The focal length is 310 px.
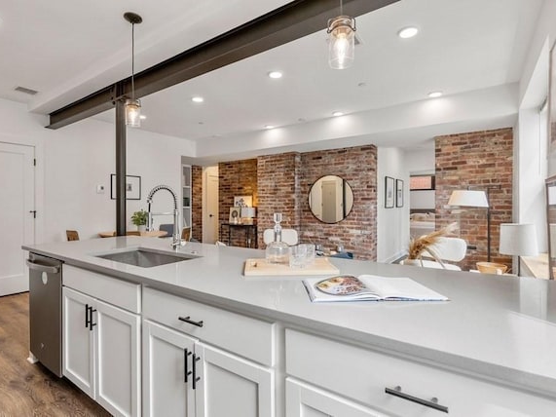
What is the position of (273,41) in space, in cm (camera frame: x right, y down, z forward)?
(-4, -116, 216)

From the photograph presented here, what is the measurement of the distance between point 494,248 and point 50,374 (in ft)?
16.8

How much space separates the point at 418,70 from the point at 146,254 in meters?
3.08

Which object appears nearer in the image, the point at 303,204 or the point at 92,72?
the point at 92,72

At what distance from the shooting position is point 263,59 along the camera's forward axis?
9.61ft

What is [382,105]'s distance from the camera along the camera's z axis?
4.29 meters

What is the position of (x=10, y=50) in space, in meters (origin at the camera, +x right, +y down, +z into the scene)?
(-2.37, -1.40, 2.69)

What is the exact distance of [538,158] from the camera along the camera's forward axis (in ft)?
11.3

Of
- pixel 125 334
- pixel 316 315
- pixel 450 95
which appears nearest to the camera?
pixel 316 315

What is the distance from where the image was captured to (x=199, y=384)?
1.14m

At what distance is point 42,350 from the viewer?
82.2 inches

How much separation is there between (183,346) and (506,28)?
10.3ft

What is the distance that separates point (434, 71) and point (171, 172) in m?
4.59

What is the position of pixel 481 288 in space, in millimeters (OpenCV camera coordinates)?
(726, 287, 1141)

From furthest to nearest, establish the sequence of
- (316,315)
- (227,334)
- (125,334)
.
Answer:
(125,334), (227,334), (316,315)

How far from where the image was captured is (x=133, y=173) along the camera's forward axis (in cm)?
526

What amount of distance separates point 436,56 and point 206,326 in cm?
307

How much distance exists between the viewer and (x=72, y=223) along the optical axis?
4.49m

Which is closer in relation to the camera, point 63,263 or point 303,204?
point 63,263

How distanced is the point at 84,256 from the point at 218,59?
1.71 metres

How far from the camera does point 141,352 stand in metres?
1.38

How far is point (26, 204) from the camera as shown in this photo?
4.06 m

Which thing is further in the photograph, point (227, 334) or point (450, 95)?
point (450, 95)
